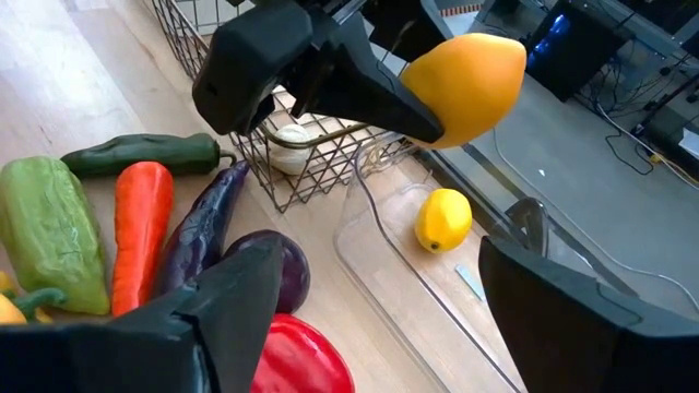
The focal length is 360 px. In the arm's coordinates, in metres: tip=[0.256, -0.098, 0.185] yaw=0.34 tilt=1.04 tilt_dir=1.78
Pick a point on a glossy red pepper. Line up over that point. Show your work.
Glossy red pepper: at (301, 366)
Spot straight below the gripper: (318, 360)
Gap right in the picture ≈ -0.010 m
Gap up in the picture ≈ -0.004 m
Picture right, in the arm's axes = (cos(yaw), sin(yaw)) = (cos(0.34), sin(0.34)) = (0.943, 0.333)
Picture up, in the arm's axes = (-sin(yaw), cos(yaw)) = (-0.333, 0.943)
Move = gap right × picture right + gap up × picture up = -0.010 × (0.943, 0.333) + (-0.004) × (-0.333, 0.943) = (-0.008, -0.007) m
Target = tip + move = (0.256, -0.098) + (-0.008, -0.007) = (0.248, -0.105) m
Distance to move = √((-0.008)² + (-0.007)²) = 0.011 m
Lined up already (within 0.02 m)? 0.011 < 0.02, so yes
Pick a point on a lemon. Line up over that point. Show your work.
Lemon: at (442, 224)
Spot straight below the gripper: (318, 360)
Gap right in the picture ≈ 0.113 m
Gap up in the picture ≈ 0.132 m
Picture right, in the arm's axes = (cos(yaw), sin(yaw)) = (cos(0.34), sin(0.34)) = (0.943, 0.333)
Picture up, in the arm's axes = (-sin(yaw), cos(yaw)) = (-0.333, 0.943)
Move = gap right × picture right + gap up × picture up = 0.113 × (0.943, 0.333) + 0.132 × (-0.333, 0.943) = (0.063, 0.162) m
Target = tip + move = (0.256, -0.098) + (0.063, 0.162) = (0.319, 0.064) m
Distance to move = √(0.063² + 0.162²) = 0.174 m
Lined up already (within 0.02 m)? 0.174 ≥ 0.02, so no
